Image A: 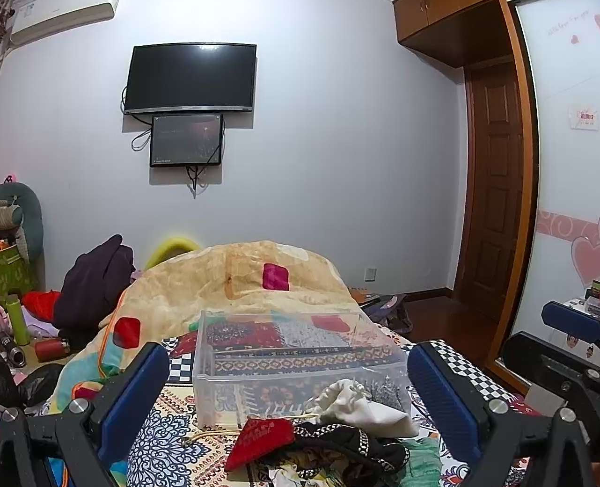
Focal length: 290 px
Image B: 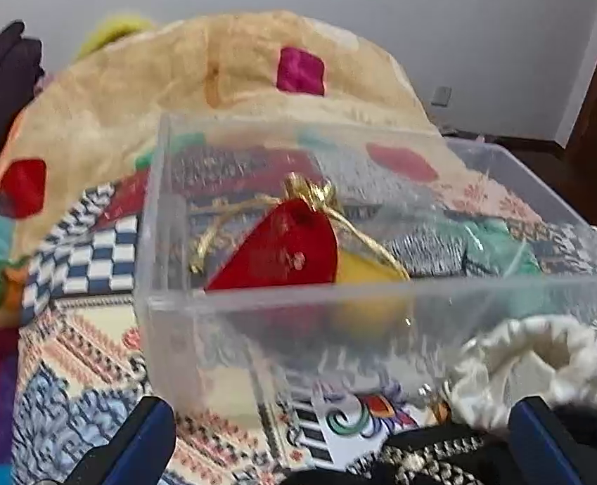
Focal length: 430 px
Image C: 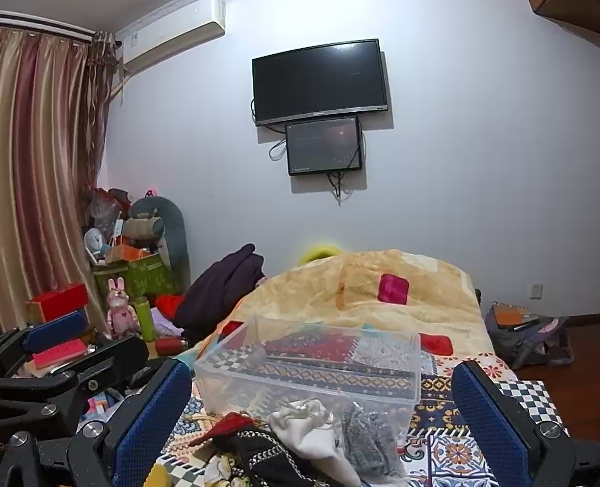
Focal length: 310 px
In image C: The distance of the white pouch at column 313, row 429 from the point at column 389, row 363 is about 23 cm.
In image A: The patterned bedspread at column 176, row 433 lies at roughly 24 cm from the camera.
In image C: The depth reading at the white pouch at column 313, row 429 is 23 cm.
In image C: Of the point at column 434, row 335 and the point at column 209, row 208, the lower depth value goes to the point at column 434, row 335.
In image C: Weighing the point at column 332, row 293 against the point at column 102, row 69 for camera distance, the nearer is the point at column 332, row 293.
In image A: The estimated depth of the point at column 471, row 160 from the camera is 202 cm.
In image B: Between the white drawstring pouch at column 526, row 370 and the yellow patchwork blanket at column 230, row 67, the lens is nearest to the white drawstring pouch.
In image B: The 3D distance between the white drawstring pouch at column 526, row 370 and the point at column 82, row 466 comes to 16 cm.
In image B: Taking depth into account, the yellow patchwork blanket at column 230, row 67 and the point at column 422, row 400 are 60 cm apart.
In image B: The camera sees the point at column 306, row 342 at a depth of 16 cm.
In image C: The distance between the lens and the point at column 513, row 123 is 134 cm.
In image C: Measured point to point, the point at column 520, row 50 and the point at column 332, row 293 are 183 cm apart.
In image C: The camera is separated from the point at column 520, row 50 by 123 cm.
